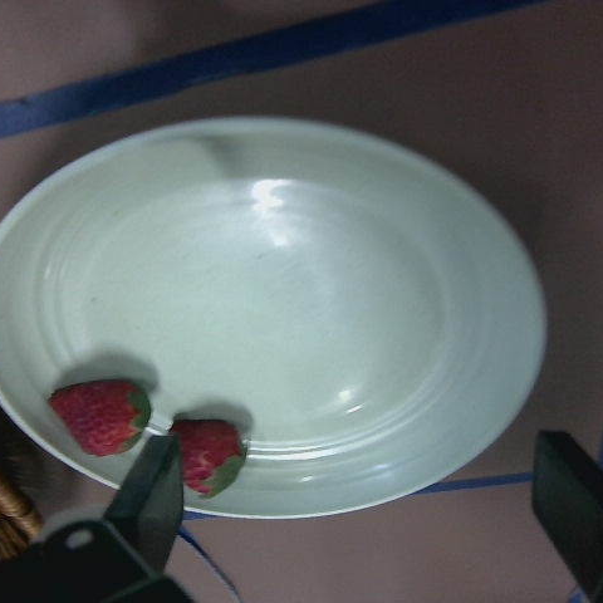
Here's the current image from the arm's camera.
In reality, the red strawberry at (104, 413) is 3 cm wide.
